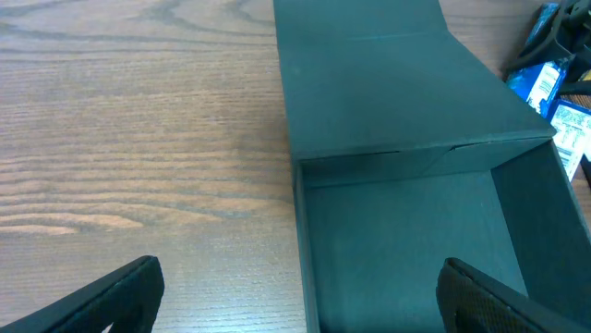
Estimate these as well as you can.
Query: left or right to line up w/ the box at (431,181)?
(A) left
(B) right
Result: (B) right
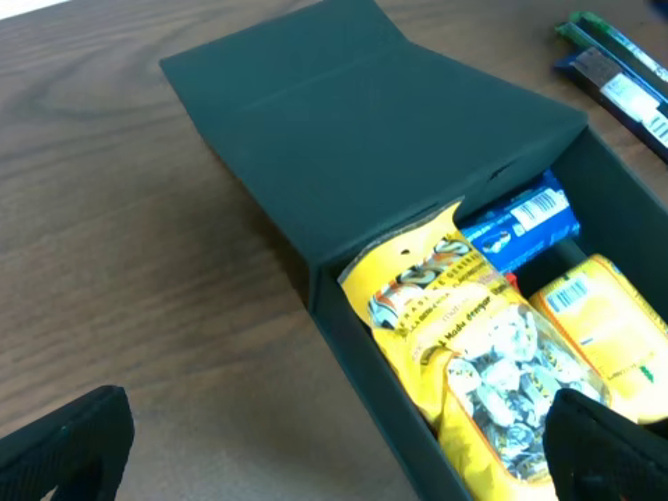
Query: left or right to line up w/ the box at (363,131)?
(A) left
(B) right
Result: (B) right
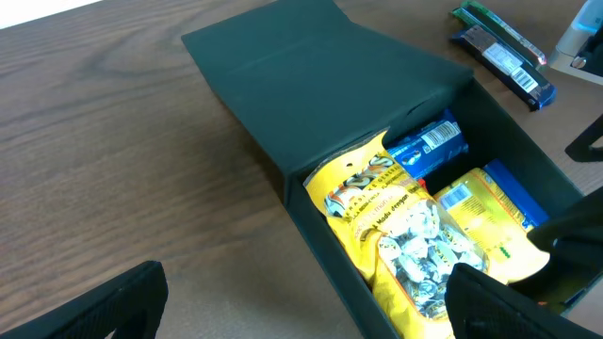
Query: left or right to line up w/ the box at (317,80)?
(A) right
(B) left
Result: (A) right
